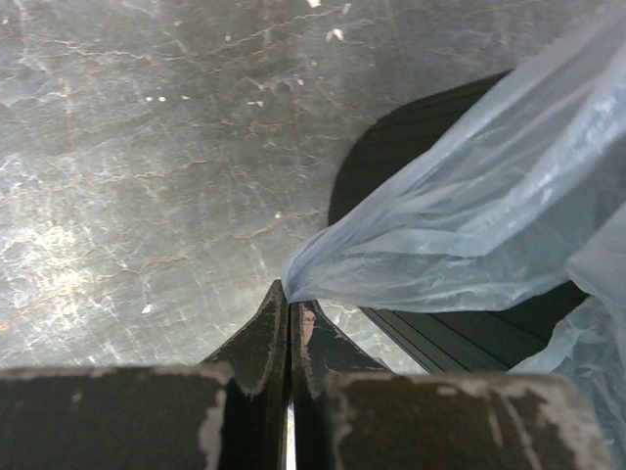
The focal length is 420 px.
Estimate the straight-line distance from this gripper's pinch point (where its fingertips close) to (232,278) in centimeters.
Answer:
14.4

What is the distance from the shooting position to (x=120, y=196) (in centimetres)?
25.0

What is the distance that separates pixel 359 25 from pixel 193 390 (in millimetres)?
301

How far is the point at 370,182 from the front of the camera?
0.867ft

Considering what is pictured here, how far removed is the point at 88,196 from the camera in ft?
0.797

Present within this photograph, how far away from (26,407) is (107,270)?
248mm

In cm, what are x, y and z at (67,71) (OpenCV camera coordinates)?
(-13.7, -9.1, 22.8)

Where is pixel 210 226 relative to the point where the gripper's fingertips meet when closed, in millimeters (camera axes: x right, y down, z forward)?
(-59, -24, 124)

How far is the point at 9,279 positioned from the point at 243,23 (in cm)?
20.6

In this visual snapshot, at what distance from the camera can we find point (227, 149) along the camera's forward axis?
269 millimetres

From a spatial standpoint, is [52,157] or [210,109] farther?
[210,109]

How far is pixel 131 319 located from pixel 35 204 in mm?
89

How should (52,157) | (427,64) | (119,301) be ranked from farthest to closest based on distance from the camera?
1. (427,64)
2. (119,301)
3. (52,157)

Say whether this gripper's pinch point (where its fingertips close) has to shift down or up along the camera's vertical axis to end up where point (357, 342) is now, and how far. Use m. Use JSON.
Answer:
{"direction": "down", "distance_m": 0.065}

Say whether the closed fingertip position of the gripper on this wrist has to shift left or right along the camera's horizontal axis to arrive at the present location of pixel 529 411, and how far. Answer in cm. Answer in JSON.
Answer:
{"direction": "right", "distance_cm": 2.4}

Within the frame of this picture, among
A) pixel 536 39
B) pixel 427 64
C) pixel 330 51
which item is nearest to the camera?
pixel 330 51

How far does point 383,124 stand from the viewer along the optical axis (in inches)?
11.45

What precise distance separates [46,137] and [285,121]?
142mm

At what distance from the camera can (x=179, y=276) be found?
0.890 ft

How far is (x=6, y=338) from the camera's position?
0.784 feet

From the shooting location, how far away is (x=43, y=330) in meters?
0.246

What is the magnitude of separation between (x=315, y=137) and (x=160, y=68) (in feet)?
0.349

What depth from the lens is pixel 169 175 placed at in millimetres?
258

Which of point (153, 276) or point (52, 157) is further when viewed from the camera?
point (153, 276)

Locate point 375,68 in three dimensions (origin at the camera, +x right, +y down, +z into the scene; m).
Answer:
(0.043, -0.117, 0.297)

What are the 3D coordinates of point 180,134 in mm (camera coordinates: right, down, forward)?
(-82, -62, 256)
